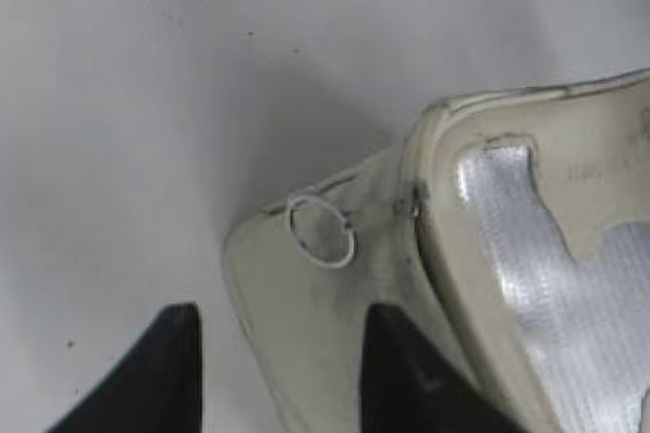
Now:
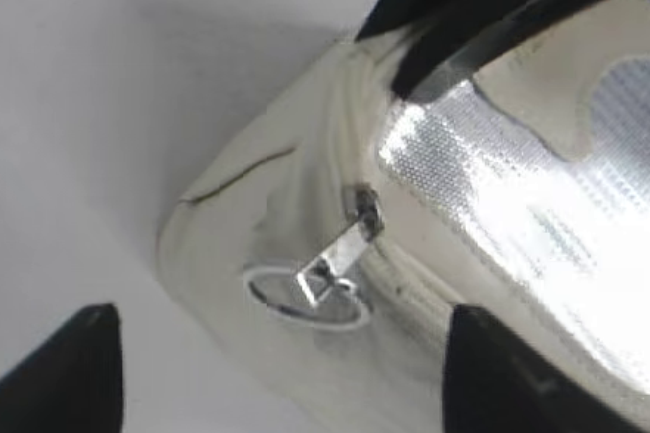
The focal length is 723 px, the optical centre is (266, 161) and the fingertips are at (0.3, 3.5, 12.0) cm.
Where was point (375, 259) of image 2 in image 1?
[407, 235]
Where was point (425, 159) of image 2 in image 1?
[482, 202]
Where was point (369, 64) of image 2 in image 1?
[447, 110]
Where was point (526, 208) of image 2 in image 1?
[534, 275]
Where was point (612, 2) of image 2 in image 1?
[644, 176]
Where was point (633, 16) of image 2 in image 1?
out of view
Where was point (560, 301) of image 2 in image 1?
[539, 352]
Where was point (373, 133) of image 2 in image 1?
[445, 159]
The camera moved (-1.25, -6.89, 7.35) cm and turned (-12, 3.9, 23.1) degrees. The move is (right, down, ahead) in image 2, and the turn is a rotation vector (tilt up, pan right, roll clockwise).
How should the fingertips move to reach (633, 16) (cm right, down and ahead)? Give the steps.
Match in image 1: out of view, so can't triangulate
Depth by eye ≈ 21.9 cm
Right of the camera = (x - centre x) · depth / focal length = (633 - 266) · 21.9 / 723 = 11.1 cm
Down from the camera = (y - centre y) · depth / focal length = (16 - 161) · 21.9 / 723 = -4.4 cm
From the fingertips = (right, down, depth) - fingertips = (11.1, -4.4, 21.9) - (0.3, 3.5, 12.0) = (10.8, -7.9, 9.9) cm
Would the fingertips close on that exact spot? no
